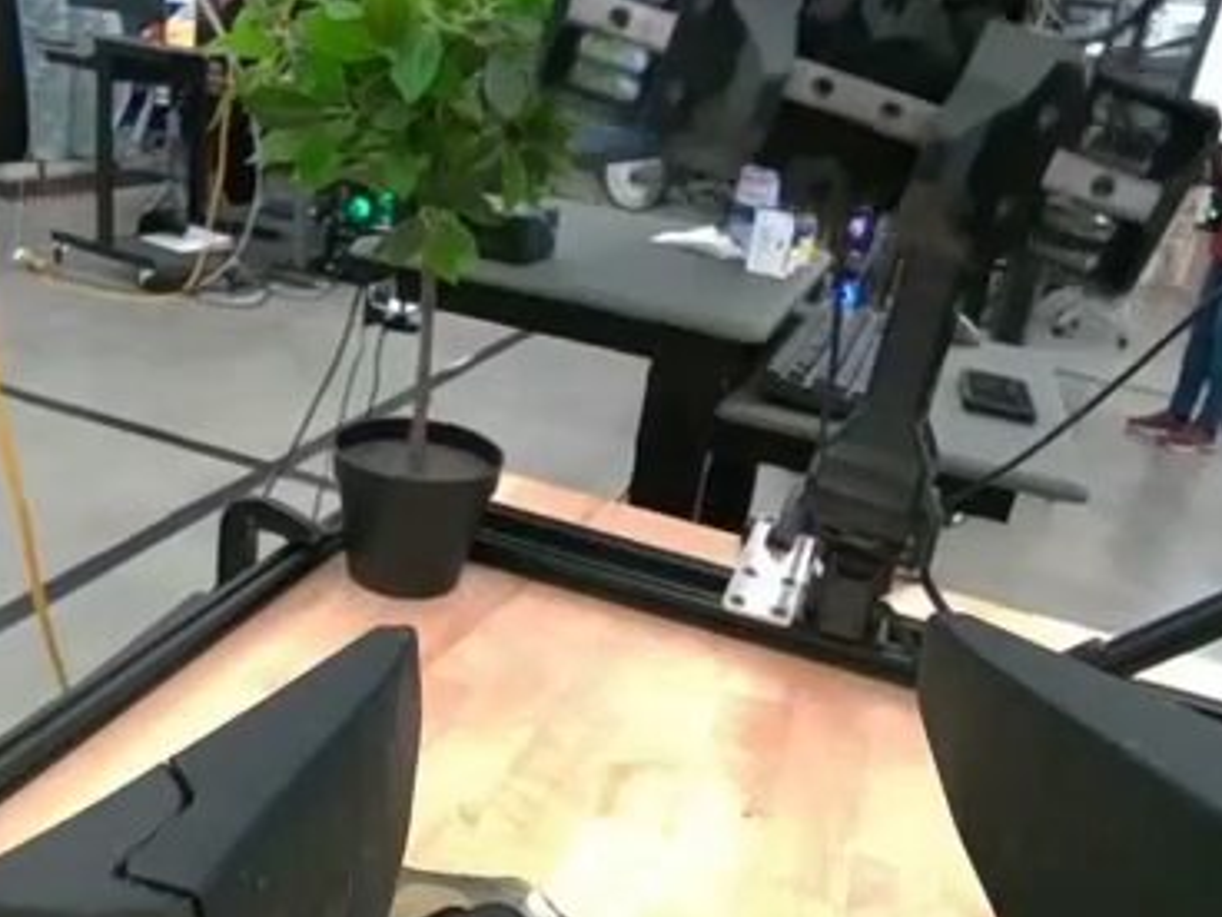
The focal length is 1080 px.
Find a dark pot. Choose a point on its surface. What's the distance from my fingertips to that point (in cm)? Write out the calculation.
Where the fingertips would meet: pixel (662, 657), depth ≈ 11.0 cm
Dark pot: pixel (410, 509), depth ≈ 72.8 cm
Ahead = object depth − fingertip depth = 72.8 − 11.0 = 61.8 cm
Right of the fingertips ≈ -11.3 cm
Down from the fingertips ≈ 0.8 cm
Distance = √(ahead² + right² + down²) = √(61.8² + (-11.3)² + 0.8²) = 62.8 cm
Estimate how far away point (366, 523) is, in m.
0.741
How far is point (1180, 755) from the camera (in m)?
0.073
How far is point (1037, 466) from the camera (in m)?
1.059
